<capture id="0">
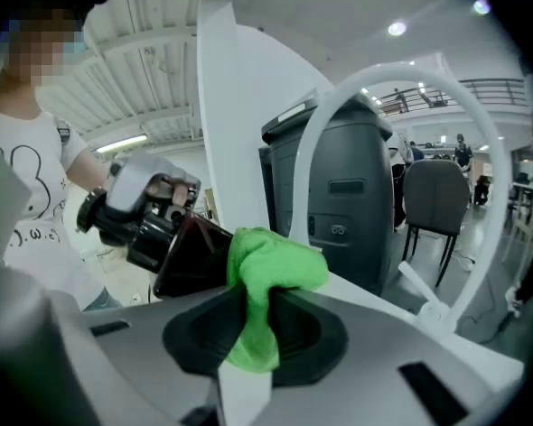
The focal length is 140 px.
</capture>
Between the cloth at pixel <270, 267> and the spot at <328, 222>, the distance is 0.482 m.
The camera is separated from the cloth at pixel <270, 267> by 0.097 m.
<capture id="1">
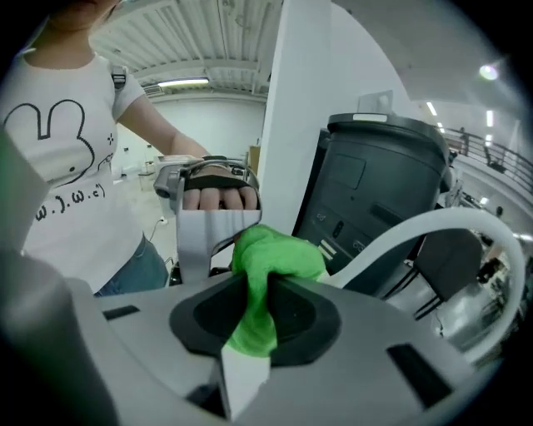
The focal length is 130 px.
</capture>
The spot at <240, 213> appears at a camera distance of 0.111 m.
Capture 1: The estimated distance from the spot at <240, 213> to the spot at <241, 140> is 3.633 m.
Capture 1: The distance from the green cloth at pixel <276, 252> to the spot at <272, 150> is 0.533 m.
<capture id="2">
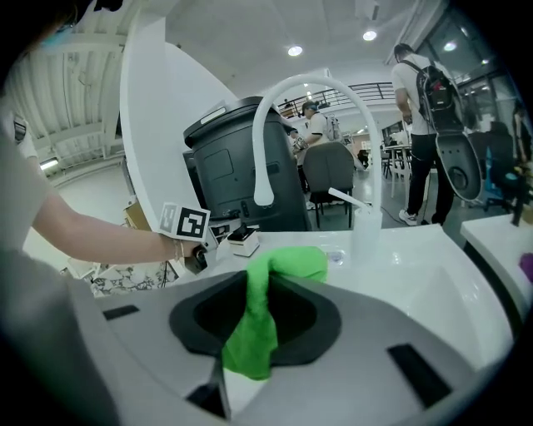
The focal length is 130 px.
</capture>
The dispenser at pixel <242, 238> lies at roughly 0.329 m from the camera.
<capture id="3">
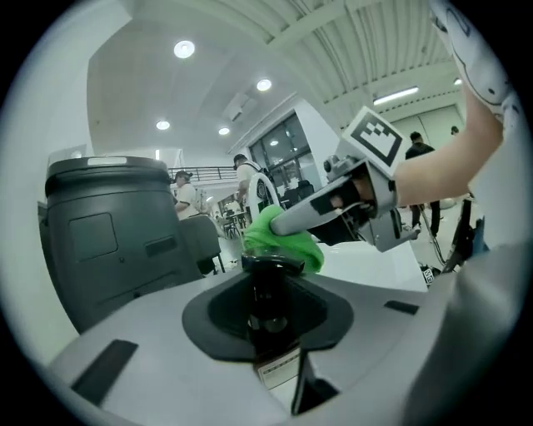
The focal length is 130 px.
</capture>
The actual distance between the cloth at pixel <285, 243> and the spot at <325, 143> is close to 5.026 m.
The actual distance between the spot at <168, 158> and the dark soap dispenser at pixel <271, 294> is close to 6.509 m.
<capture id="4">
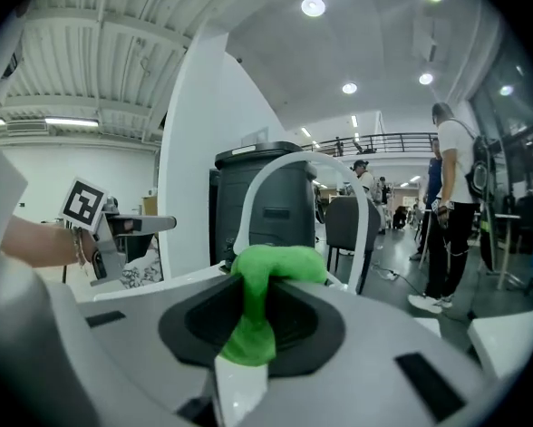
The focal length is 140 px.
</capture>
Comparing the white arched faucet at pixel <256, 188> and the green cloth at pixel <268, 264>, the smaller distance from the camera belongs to the green cloth.
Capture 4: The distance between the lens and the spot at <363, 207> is 0.187 m.
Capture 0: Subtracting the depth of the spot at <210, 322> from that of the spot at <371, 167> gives 0.319 m.
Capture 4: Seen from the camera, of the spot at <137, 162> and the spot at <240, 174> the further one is the spot at <137, 162>.
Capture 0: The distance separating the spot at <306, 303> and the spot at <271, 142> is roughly 0.722 m.
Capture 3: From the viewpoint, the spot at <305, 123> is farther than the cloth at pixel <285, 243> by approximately 4.044 m.
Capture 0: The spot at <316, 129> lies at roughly 0.106 m from the camera.
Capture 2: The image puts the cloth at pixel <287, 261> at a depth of 0.099 m.
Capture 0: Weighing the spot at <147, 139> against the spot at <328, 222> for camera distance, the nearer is the spot at <328, 222>.
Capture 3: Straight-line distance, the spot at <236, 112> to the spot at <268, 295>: 5.731 m.
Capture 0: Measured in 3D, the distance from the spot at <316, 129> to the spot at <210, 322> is 0.160 m.
